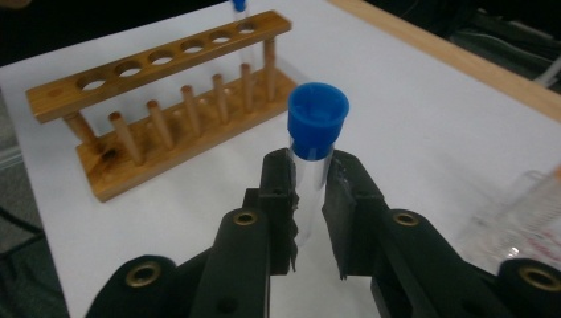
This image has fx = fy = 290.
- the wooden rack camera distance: 0.282 m
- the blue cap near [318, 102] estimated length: 0.019 m
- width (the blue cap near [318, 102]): 0.012 m
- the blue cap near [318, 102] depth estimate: 0.066 m
